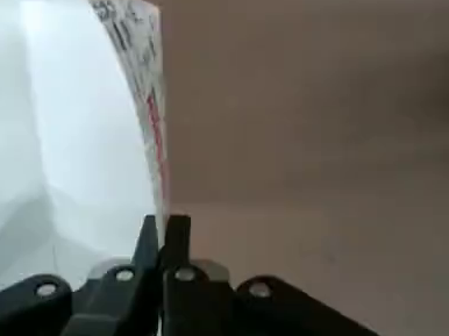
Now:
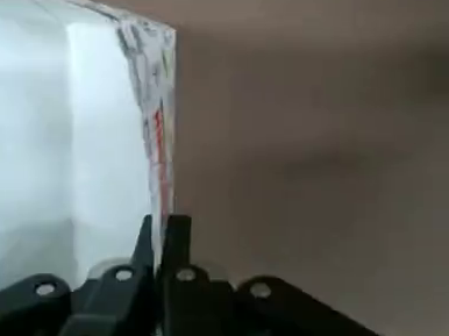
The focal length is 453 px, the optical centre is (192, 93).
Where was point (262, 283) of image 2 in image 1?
on the gripper
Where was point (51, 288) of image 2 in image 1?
on the gripper
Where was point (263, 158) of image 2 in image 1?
[428, 98]
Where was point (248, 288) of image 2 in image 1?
on the gripper
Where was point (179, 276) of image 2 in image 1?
on the gripper
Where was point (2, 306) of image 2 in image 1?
on the gripper
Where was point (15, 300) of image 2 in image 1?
on the gripper
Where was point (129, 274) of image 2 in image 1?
on the gripper
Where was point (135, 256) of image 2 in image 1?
on the gripper
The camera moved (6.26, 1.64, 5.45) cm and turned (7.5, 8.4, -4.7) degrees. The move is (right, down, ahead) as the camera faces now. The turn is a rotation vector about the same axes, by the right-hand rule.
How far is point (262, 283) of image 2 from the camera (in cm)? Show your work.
In image 1: it moves with the camera, so can't triangulate
Depth by eye ≈ 10.6 cm
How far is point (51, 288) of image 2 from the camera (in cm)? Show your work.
In image 1: it moves with the camera, so can't triangulate
Depth by eye ≈ 10.4 cm
